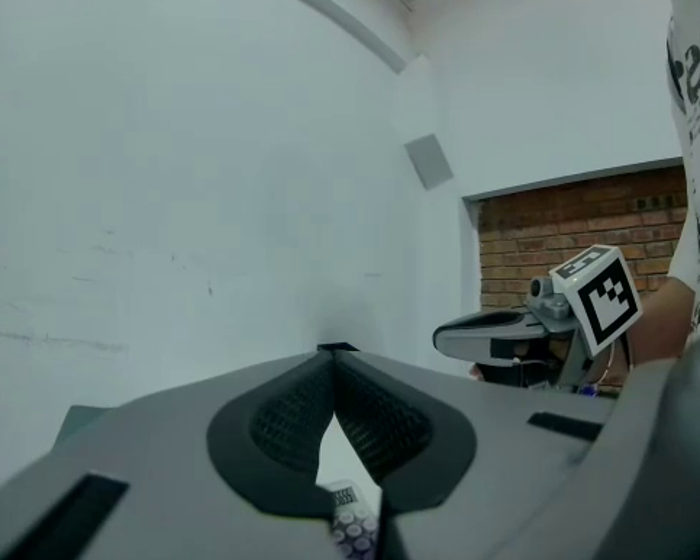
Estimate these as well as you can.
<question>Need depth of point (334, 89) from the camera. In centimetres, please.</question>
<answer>That's 58.6 cm.</answer>
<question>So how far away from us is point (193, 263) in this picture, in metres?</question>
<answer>I'd say 0.368 m.</answer>
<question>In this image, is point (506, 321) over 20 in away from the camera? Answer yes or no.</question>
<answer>No.</answer>
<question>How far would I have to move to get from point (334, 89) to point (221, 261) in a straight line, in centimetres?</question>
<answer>I'd say 68.6 cm.</answer>
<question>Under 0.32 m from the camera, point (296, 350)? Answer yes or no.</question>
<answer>No.</answer>
